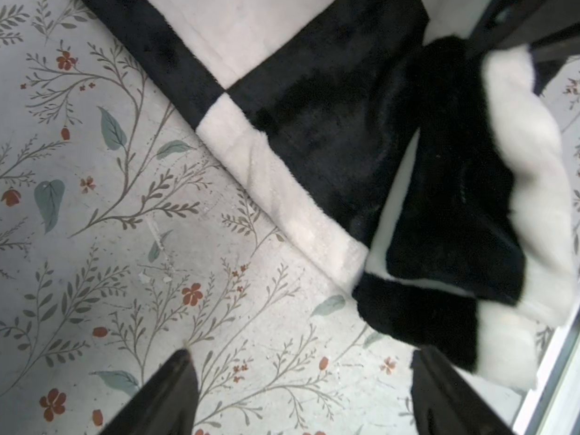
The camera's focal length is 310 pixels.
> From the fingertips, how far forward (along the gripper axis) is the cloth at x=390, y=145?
15.2 cm
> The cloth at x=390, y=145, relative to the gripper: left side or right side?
right
